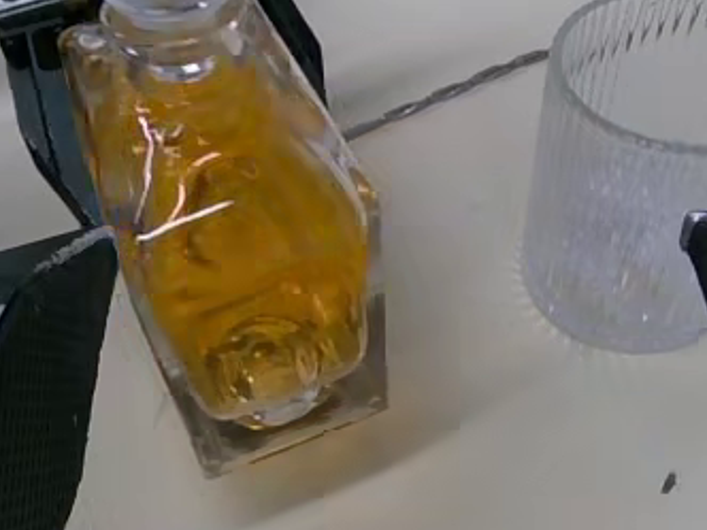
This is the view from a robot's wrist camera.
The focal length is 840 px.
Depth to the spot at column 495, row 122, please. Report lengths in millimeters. 341 millimeters.
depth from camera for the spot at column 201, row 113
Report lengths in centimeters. 17.7 centimeters.
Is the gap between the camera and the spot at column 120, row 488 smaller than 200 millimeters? No.
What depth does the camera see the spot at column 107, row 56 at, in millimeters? 182 millimeters.
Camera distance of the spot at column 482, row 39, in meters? 0.372 meters.
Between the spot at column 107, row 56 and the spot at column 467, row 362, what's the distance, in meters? 0.153 meters.
